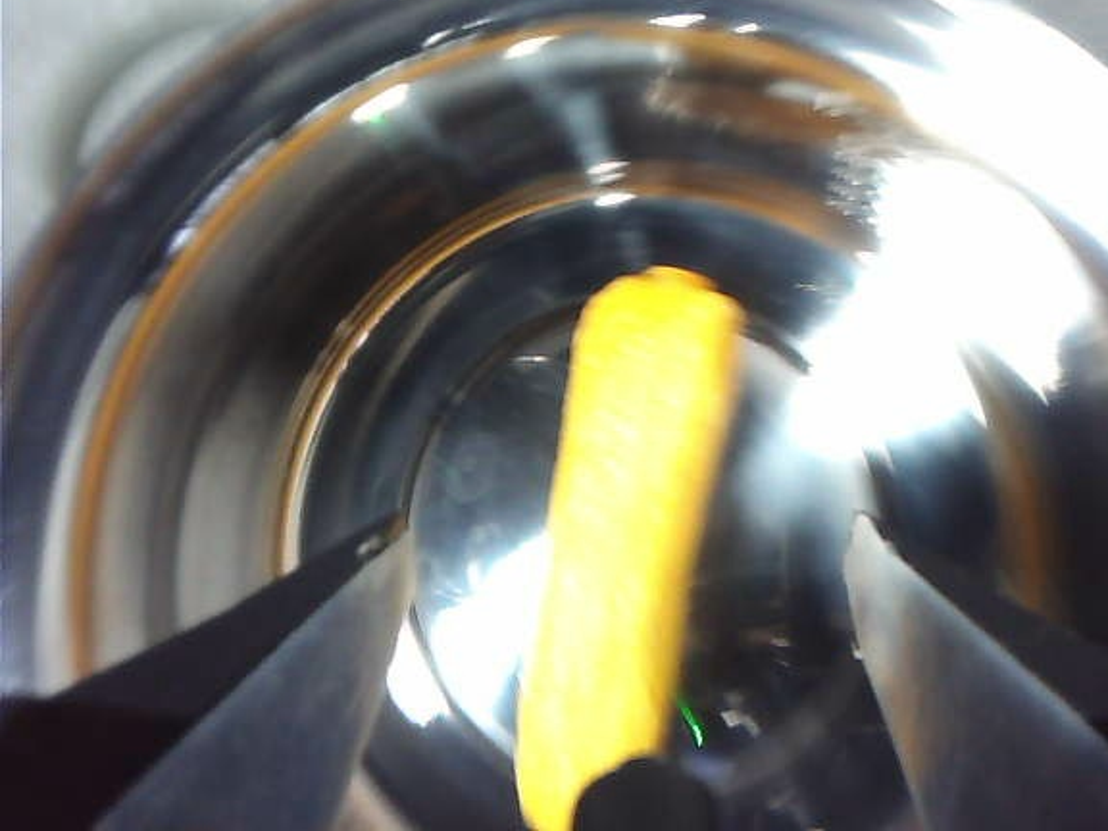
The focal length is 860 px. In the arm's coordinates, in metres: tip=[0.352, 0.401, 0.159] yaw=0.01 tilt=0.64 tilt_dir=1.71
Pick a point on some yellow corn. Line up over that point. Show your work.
Yellow corn: at (633, 485)
Going straight down, the gripper lands at: (653, 554)
Gap right in the image ≈ -0.005 m
Gap up in the image ≈ 0.015 m
Image right, in the arm's axes = (cos(yaw), sin(yaw)) = (cos(0.01), sin(0.01)) = (1.000, 0.010)
Image up, in the arm's axes = (-sin(yaw), cos(yaw)) = (-0.010, 1.000)
Move = gap right × image right + gap up × image up = -0.005 × (1.000, 0.010) + 0.015 × (-0.010, 1.000) = (-0.005, 0.015) m
New position = tip + move = (0.352, 0.401) + (-0.005, 0.015) = (0.347, 0.416) m
Distance to move = √((-0.005)² + 0.015²) = 0.016 m
Lined up already (within 0.02 m)? 0.016 < 0.02, so yes
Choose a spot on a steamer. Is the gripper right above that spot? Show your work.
Steamer: at (229, 293)
Going straight down, the gripper lands at: (653, 554)
Gap right in the image ≈ -0.094 m
Gap up in the image ≈ 0.055 m
Image right, in the arm's axes = (cos(yaw), sin(yaw)) = (cos(0.01), sin(0.01)) = (1.000, 0.010)
Image up, in the arm's axes = (-sin(yaw), cos(yaw)) = (-0.010, 1.000)
Move = gap right × image right + gap up × image up = -0.094 × (1.000, 0.010) + 0.055 × (-0.010, 1.000) = (-0.095, 0.054) m
New position = tip + move = (0.352, 0.401) + (-0.095, 0.054) = (0.257, 0.455) m
Distance to move = √((-0.095)² + 0.054²) = 0.109 m
Lined up (within 0.02 m)? 0.109 ≥ 0.02, so no
